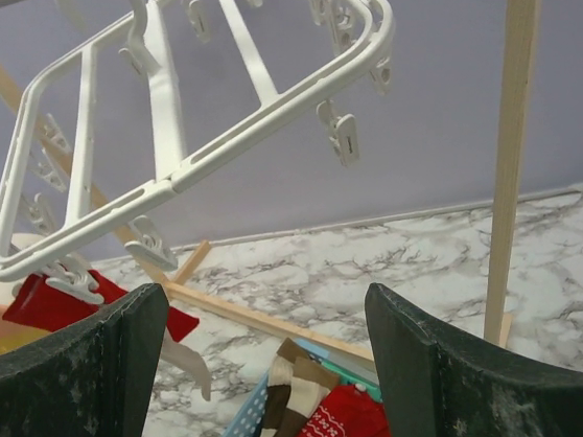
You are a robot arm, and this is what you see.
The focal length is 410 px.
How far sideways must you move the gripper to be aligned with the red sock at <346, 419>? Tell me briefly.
Estimate: 9.1 centimetres to the right.
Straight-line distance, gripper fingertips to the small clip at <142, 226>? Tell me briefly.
approx 19.6 centimetres
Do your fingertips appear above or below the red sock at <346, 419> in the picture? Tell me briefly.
In the picture, the fingertips are above the red sock at <346, 419>.
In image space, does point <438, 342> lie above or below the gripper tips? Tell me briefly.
In the frame, point <438, 342> is below the gripper tips.
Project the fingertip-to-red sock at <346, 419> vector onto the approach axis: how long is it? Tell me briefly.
7.8 centimetres from the fingertips.
